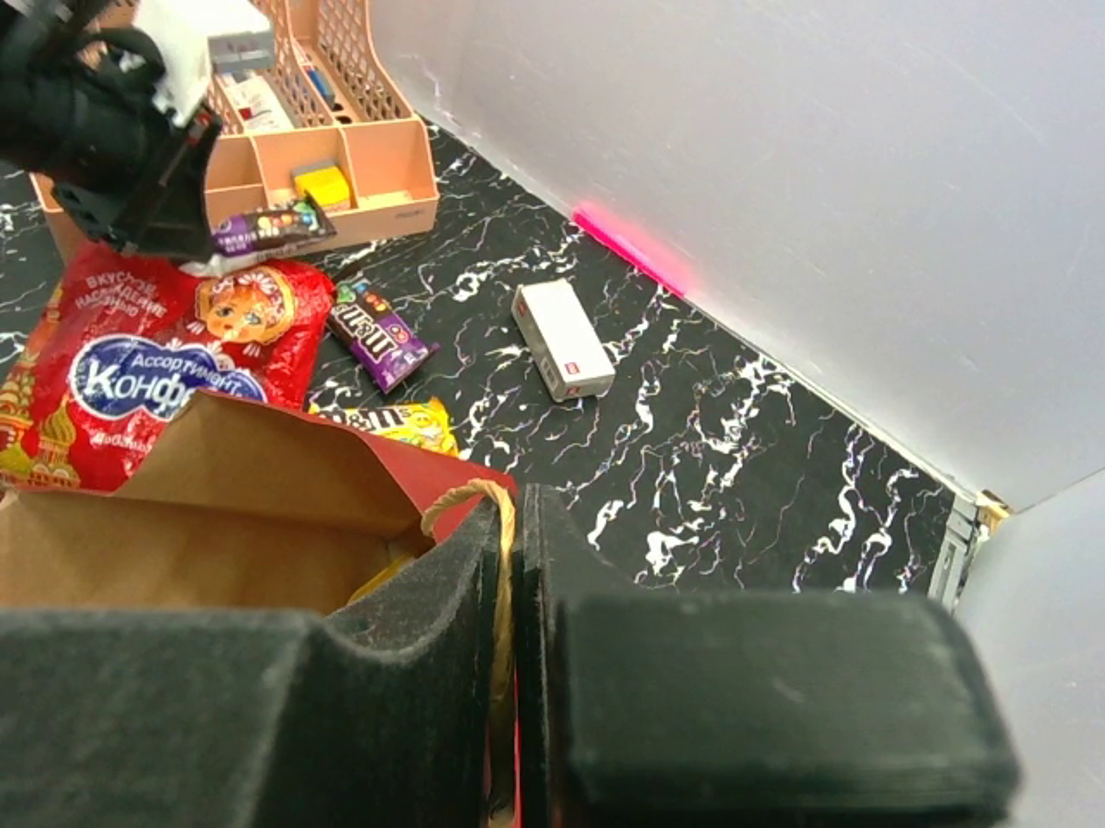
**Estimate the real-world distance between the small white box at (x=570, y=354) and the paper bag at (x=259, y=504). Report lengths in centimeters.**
About 38.4 cm

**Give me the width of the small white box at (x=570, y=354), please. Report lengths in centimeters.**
About 6.2 cm

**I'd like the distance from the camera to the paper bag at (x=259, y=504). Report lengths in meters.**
About 0.272 m

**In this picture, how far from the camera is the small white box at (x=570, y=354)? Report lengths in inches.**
About 24.4 in

